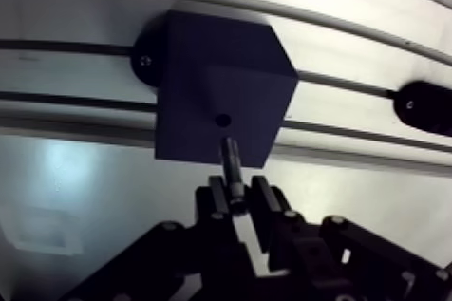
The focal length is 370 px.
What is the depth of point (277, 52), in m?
0.211
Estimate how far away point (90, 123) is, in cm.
30.6
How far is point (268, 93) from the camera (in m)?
0.200
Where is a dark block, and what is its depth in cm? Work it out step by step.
Location: (229, 82)
Edge pixels: (161, 84), (290, 99)
Size in the image = √((290 − 161)² + (99 − 84)²) = 130 px
Real size ≈ 7.5 cm
Depth = focal length × real size ÷ size in the image = 370 × 7.5 ÷ 130 = 21.3 cm
